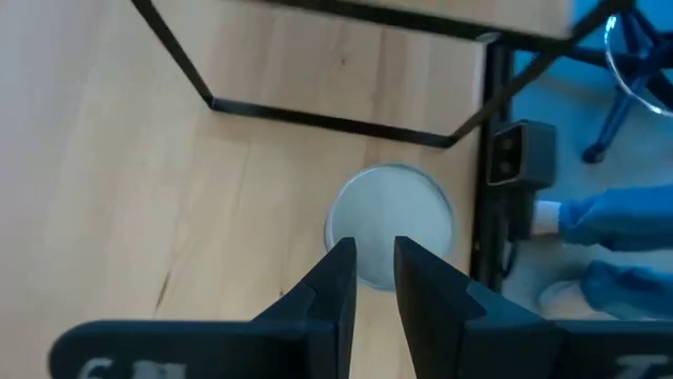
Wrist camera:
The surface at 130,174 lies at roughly 266 millimetres from the camera.
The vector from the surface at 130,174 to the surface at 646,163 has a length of 1629 millimetres.
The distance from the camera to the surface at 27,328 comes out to 243 millimetres.
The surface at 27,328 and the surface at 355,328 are 238 millimetres apart.
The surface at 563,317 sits 1020 millimetres from the camera.
